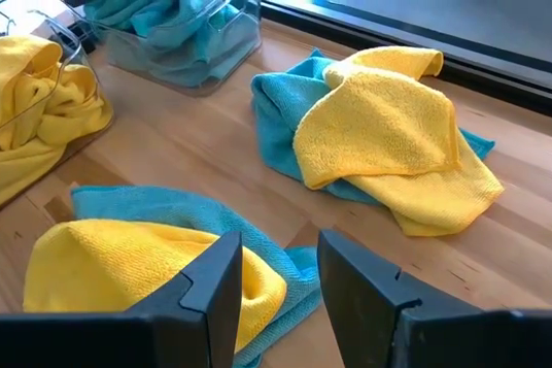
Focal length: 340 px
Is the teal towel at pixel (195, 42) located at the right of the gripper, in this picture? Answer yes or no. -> No.
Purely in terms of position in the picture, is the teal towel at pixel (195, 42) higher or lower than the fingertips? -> Higher.
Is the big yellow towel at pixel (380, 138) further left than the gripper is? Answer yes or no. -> No.
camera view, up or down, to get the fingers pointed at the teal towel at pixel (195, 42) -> Up.
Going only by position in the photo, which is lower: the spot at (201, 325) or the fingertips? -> The spot at (201, 325).
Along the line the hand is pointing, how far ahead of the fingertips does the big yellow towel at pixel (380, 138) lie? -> 0.191 metres.
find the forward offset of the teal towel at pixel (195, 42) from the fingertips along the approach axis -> 0.358 metres.
